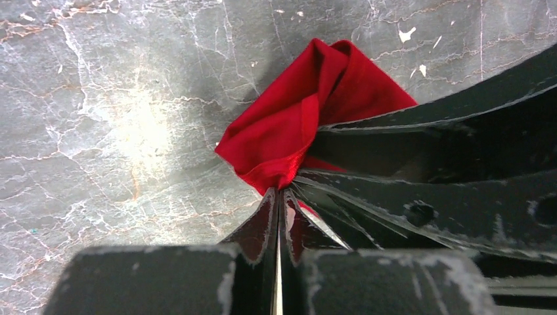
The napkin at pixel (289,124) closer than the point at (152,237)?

yes

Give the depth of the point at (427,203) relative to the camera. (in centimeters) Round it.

9 cm

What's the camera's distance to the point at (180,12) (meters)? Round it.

0.13 m

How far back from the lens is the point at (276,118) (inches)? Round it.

6 in

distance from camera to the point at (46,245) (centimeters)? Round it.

16 cm

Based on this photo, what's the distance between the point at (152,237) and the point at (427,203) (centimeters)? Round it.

15 cm

